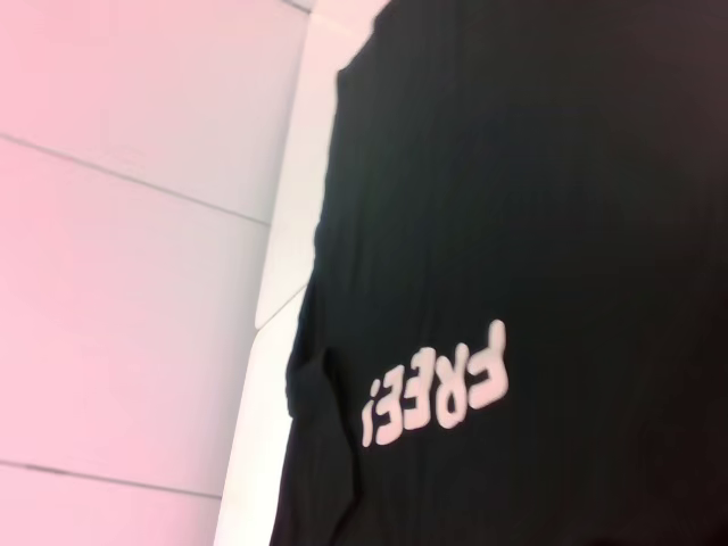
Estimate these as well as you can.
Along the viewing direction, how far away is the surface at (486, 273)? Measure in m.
Looks like 0.42 meters.
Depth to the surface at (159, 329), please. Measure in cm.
The camera is 93 centimeters from the surface at (159, 329).
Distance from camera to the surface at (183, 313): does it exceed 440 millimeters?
Yes.
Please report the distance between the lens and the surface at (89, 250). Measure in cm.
It's about 92 centimeters away.
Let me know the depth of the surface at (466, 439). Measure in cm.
Somewhere near 39 centimeters.
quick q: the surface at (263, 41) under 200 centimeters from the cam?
Yes.
